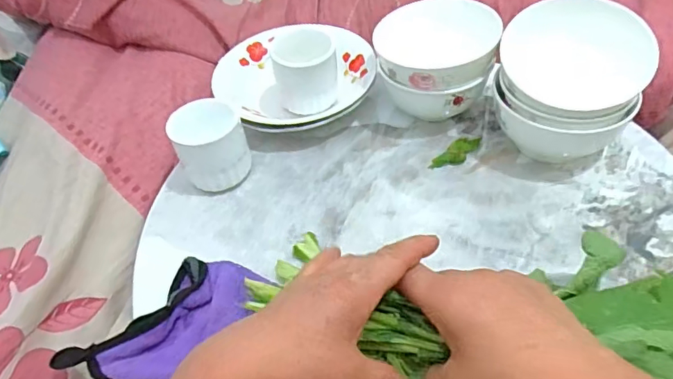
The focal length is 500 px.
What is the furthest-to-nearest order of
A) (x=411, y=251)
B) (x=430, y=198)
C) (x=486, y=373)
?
(x=430, y=198), (x=411, y=251), (x=486, y=373)

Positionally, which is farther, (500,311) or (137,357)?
(137,357)

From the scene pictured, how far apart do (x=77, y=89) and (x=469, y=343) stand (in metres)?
0.518

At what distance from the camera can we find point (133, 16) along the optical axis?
23.96 inches

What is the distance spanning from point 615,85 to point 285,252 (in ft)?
1.004

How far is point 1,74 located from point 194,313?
19.10 inches

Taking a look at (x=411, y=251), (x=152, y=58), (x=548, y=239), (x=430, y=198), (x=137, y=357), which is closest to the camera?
(x=411, y=251)

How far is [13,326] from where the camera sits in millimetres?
394

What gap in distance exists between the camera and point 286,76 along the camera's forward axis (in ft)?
1.605

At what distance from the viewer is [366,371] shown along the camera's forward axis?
0.272 m

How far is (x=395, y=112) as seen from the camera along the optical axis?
534 millimetres

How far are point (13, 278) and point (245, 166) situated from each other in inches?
8.73

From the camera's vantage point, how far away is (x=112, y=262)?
0.462 metres

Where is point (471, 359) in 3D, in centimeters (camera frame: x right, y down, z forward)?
(6.8, 8.6, 25.3)

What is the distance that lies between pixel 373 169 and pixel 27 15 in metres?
0.529

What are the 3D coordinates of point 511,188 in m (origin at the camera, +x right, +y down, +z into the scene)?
(0.159, -0.001, 0.453)

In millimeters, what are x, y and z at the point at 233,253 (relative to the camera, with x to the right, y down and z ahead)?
(-89, 55, 431)

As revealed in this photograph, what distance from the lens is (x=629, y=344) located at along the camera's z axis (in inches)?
10.41

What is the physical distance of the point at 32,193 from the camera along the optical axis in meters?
0.481

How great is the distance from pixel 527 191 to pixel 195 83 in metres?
0.366

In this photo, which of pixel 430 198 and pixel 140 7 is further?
pixel 140 7

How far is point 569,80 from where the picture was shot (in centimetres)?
41.8

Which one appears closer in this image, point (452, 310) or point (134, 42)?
point (452, 310)
